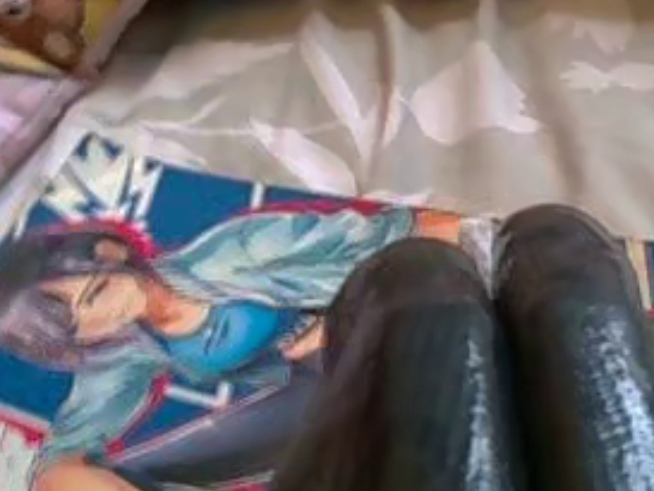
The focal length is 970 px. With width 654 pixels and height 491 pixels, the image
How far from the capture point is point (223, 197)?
30.9 cm

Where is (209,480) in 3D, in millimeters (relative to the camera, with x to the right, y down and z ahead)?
(-28, 56, 232)

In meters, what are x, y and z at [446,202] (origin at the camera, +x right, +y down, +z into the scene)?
(0.038, -0.013, 0.303)

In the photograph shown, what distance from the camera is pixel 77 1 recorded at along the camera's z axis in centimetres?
38.9

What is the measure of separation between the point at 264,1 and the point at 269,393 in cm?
21.1

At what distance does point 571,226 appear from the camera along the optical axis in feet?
0.348

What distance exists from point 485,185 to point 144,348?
0.115 metres

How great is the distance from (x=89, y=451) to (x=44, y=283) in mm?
68

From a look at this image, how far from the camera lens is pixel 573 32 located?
355mm

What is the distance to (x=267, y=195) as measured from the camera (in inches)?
12.05

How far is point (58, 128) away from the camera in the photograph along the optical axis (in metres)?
0.381

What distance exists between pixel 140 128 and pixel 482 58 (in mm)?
126

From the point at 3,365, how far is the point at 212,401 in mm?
64

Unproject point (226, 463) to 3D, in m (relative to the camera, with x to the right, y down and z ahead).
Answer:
(-0.024, 0.053, 0.235)

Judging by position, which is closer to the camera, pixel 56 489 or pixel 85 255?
pixel 56 489

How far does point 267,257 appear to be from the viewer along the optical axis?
286 mm

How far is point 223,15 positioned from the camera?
40.8cm

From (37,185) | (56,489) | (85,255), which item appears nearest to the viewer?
(56,489)

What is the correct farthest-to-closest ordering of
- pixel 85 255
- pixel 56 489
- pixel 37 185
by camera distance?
pixel 37 185, pixel 85 255, pixel 56 489

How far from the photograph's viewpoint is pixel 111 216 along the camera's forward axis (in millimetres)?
313

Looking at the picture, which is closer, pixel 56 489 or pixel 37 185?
pixel 56 489

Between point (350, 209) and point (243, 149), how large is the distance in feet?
0.211
